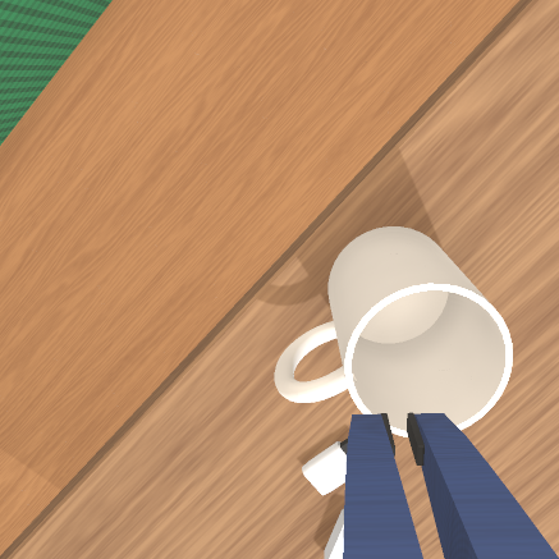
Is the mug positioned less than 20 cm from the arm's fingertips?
no
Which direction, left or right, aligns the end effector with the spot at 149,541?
left
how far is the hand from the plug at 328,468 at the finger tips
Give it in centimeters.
27.5
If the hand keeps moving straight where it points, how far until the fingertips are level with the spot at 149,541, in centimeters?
23.7
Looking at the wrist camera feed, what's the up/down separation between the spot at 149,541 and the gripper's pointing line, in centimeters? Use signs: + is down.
21.2
